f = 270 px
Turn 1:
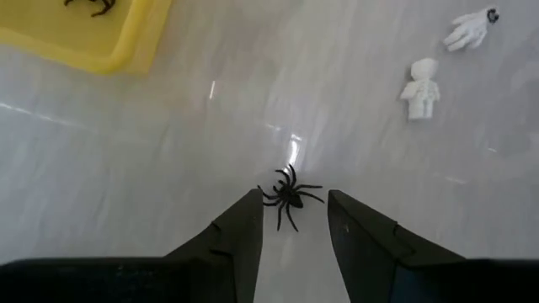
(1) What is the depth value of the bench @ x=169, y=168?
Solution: 138 millimetres.
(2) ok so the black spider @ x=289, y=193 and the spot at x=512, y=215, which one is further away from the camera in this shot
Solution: The farther one is the spot at x=512, y=215.
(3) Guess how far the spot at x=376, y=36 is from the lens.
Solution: Roughly 158 millimetres.
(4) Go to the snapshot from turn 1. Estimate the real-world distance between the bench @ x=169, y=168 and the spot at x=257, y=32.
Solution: Straight line: 86 millimetres.
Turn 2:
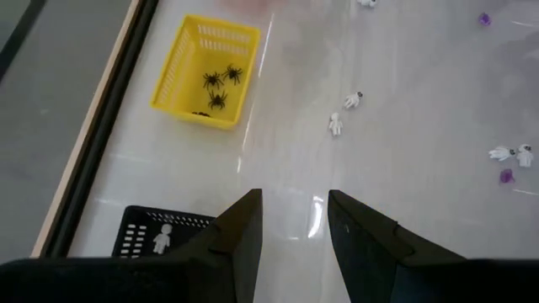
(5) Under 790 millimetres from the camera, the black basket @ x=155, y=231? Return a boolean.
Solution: true
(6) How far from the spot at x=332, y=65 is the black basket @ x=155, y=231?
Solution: About 353 millimetres, straight-line.
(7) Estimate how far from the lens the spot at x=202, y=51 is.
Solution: About 424 millimetres.
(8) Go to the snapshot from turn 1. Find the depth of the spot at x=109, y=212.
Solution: I'd say 133 millimetres.
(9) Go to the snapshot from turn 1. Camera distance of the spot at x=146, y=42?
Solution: Somewhere near 116 millimetres.
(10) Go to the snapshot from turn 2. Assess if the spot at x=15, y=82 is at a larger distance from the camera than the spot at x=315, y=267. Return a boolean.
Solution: true
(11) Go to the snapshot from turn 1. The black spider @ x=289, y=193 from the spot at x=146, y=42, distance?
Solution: My estimate is 98 millimetres.
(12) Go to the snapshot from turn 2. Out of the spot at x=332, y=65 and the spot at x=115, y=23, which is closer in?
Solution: The spot at x=332, y=65 is the nearer one.
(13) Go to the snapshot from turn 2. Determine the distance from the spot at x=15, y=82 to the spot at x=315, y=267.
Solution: I get 1664 millimetres.
